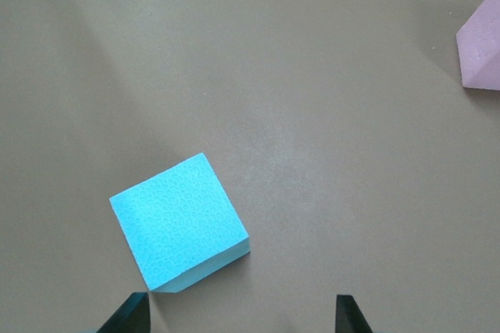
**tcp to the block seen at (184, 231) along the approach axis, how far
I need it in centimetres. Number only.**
1.7

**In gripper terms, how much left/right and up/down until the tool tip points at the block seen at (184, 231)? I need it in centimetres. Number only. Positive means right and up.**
(-3.4, 3.2)

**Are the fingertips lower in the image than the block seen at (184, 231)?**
yes

